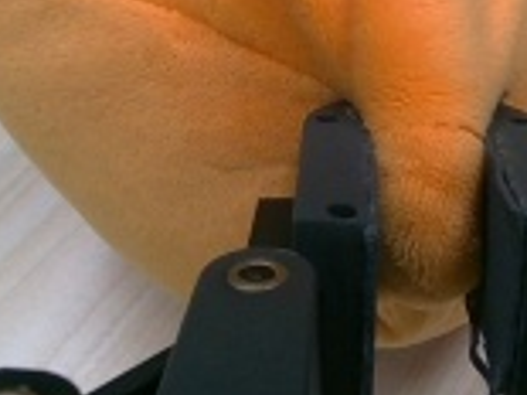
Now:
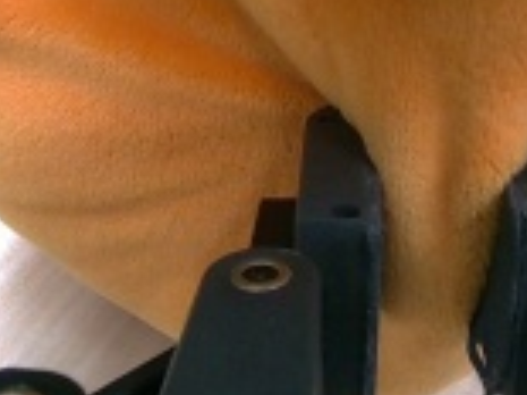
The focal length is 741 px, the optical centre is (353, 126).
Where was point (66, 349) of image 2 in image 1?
hidden
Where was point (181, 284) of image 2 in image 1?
hidden
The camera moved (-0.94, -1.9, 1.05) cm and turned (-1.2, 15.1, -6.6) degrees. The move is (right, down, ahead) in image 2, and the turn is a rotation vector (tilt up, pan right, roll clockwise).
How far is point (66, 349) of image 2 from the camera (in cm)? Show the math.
Match in image 1: hidden, so can't triangulate
Estimated depth ≈ 15.0 cm
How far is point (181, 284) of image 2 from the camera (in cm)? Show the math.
Match in image 1: hidden, so can't triangulate
Estimated depth ≈ 10.8 cm
